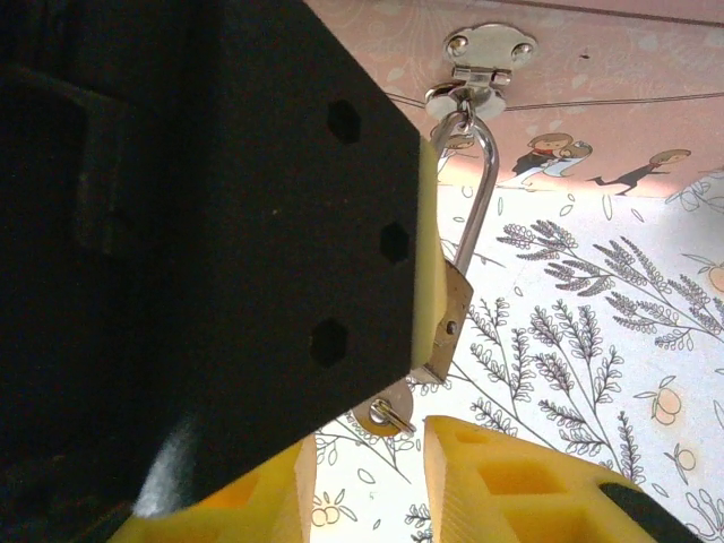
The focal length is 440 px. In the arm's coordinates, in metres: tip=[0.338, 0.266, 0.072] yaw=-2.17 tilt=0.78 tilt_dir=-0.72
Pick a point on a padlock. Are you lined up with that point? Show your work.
Padlock: at (449, 328)
Going straight down, the gripper lands at: (349, 435)
Gap right in the picture ≈ 0.019 m
Gap up in the picture ≈ 0.024 m
Picture right, in the arm's axes = (cos(yaw), sin(yaw)) = (cos(-2.17), sin(-2.17)) = (-0.564, -0.826)
Picture up, in the arm's axes = (-sin(yaw), cos(yaw)) = (0.826, -0.564)
Move = gap right × picture right + gap up × picture up = 0.019 × (-0.564, -0.826) + 0.024 × (0.826, -0.564) = (0.009, -0.029) m
New position = tip + move = (0.338, 0.266) + (0.009, -0.029) = (0.347, 0.237) m
Distance to move = √(0.009² + (-0.029)²) = 0.030 m
Lined up (within 0.02 m)? 0.030 ≥ 0.02, so no
